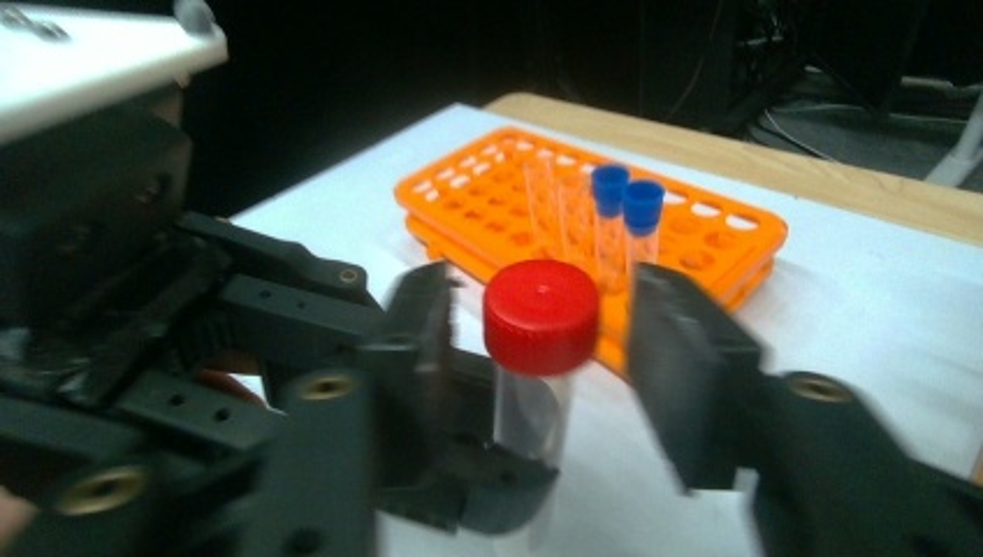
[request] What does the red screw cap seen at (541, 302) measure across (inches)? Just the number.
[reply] 0.7
